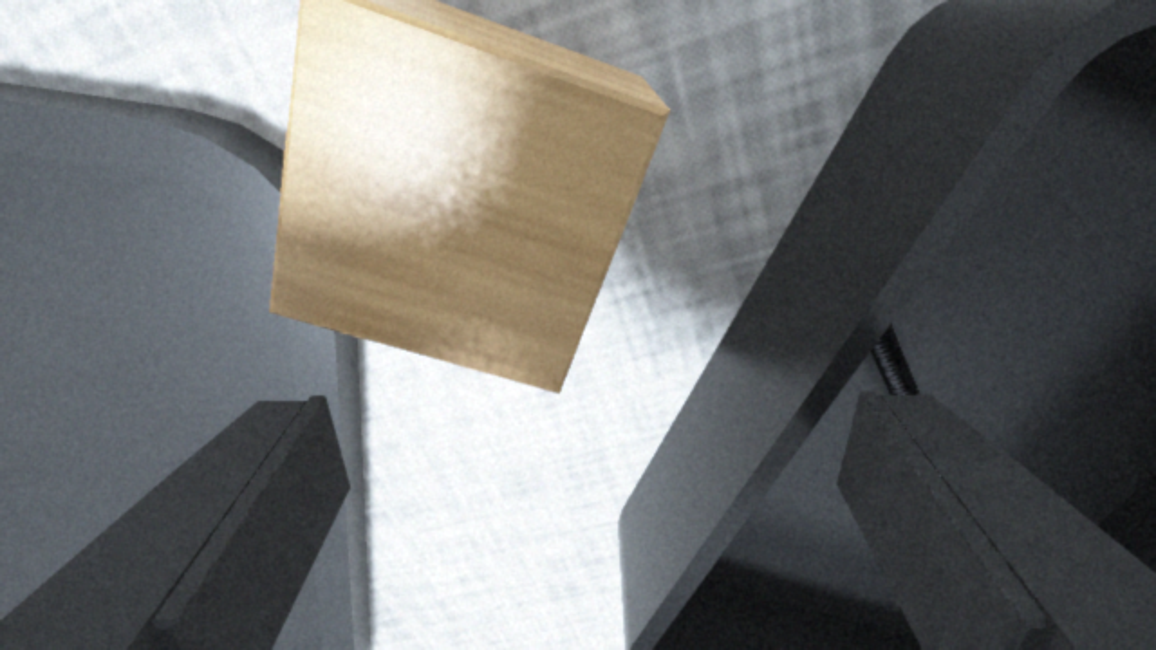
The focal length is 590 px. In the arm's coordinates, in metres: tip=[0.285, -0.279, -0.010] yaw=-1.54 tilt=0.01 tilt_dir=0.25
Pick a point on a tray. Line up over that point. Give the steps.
Tray: pixel (970, 334)
Where the gripper would land: (590, 311)
Offset right in the picture ≈ 0.071 m
Offset up in the picture ≈ -0.004 m
Picture right, in the arm's axes = (cos(yaw), sin(yaw)) = (cos(-1.54), sin(-1.54)) = (0.031, -1.000)
Picture up, in the arm's axes = (-sin(yaw), cos(yaw)) = (1.000, 0.031)
Move = offset right × picture right + offset up × picture up = 0.071 × (0.031, -1.000) + (-0.004) × (1.000, 0.031) = (-0.002, -0.071) m
Goal = tip + move = (0.285, -0.279) + (-0.002, -0.071) = (0.283, -0.350) m
Distance to move = √((-0.002)² + (-0.071)²) = 0.071 m
Lined up before the move (within 0.02 m)? 0.071 ≥ 0.02, so no
